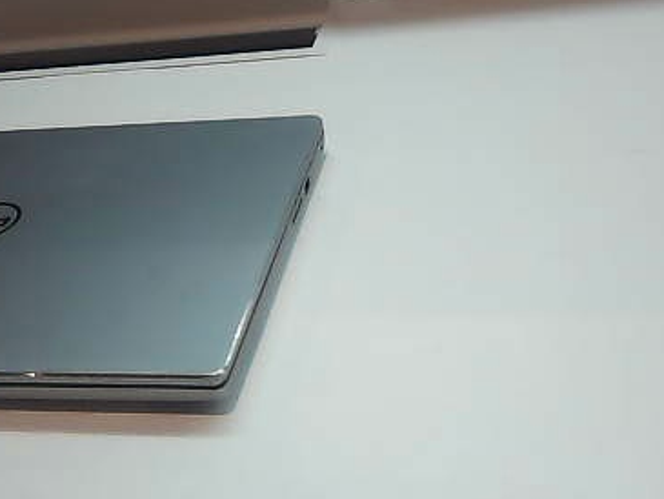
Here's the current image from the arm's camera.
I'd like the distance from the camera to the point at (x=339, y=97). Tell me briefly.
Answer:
The distance from the camera to the point at (x=339, y=97) is 555 mm.
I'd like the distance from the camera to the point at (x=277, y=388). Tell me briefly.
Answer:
The distance from the camera to the point at (x=277, y=388) is 320 mm.
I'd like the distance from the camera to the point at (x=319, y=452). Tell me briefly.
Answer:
The distance from the camera to the point at (x=319, y=452) is 289 mm.
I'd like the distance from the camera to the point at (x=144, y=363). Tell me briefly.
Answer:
The distance from the camera to the point at (x=144, y=363) is 312 mm.
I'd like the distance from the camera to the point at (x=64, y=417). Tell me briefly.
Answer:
The distance from the camera to the point at (x=64, y=417) is 320 mm.
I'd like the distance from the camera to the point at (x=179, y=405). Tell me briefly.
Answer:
The distance from the camera to the point at (x=179, y=405) is 318 mm.
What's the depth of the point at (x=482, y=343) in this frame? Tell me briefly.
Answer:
From the viewpoint of this photo, the point at (x=482, y=343) is 327 mm away.
